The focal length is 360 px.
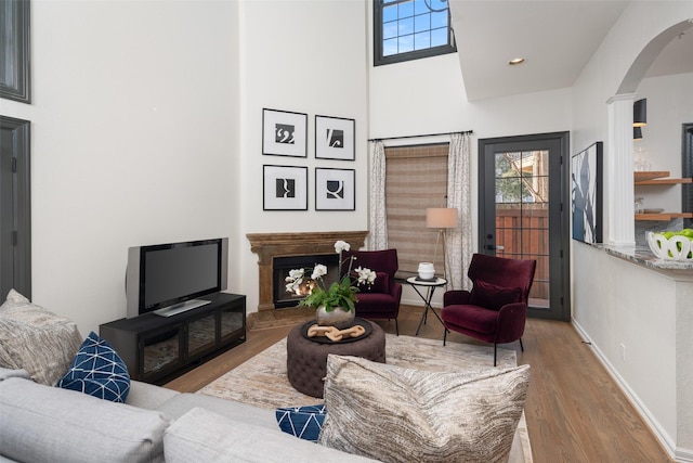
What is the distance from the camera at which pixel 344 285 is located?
311cm

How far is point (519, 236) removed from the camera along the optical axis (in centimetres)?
481

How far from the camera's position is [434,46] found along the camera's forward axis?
5.27 meters

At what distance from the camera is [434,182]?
5.23 m

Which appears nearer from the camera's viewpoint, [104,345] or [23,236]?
[104,345]

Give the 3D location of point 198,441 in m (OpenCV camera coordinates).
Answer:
(-0.37, 0.52, 0.89)

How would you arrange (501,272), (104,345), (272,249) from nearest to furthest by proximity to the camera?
1. (104,345)
2. (501,272)
3. (272,249)

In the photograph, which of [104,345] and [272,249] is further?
[272,249]

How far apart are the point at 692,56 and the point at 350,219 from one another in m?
4.06

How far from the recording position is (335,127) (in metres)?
5.11

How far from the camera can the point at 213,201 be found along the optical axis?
4.27 m

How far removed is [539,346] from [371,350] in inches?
85.2

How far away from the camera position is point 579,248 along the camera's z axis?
164 inches

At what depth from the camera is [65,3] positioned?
274cm

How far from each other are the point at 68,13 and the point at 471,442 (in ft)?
12.5

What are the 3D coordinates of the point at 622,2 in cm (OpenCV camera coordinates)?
(204, -169, 264)

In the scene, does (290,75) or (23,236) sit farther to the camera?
(290,75)

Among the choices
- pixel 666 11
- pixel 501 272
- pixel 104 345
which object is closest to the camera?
pixel 104 345

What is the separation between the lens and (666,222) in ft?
13.1

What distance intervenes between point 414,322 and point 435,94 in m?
3.23

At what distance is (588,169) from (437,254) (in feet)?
7.16

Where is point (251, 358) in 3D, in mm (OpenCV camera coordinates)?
(-933, 1248, 3512)

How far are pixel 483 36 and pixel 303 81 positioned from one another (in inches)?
98.8
